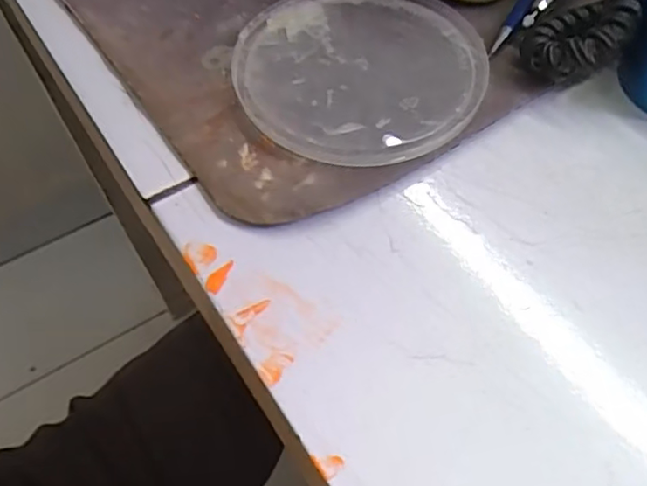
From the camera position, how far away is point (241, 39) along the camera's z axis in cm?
26.9

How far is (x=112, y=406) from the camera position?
1.629 feet

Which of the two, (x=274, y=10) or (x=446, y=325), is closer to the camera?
(x=446, y=325)

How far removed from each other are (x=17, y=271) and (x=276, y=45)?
956 mm

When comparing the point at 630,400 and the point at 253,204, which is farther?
the point at 253,204

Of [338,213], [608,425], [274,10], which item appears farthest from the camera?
[274,10]

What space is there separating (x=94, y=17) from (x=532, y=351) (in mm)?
237

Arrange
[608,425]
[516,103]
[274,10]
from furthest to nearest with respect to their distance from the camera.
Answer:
[274,10], [516,103], [608,425]

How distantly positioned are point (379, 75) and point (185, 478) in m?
0.364

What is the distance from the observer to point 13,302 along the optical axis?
107.1cm

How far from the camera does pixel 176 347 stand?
1.671 ft

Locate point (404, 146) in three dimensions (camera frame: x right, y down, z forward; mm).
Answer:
(32, -37, 232)

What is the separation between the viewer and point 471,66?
25.3 centimetres

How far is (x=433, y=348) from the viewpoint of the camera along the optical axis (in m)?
0.194

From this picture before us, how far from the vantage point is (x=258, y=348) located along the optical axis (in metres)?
0.200

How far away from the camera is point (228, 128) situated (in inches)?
9.75

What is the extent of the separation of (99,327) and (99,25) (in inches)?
34.33

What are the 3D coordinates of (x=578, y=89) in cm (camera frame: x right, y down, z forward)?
(11.1, -6.7, 25.6)

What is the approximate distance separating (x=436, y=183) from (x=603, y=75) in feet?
0.328

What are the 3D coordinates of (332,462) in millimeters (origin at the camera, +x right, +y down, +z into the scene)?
(3, 65, 178)

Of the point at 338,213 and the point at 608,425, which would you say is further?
the point at 338,213

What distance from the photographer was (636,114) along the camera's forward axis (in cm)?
24.6

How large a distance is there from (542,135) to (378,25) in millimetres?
91
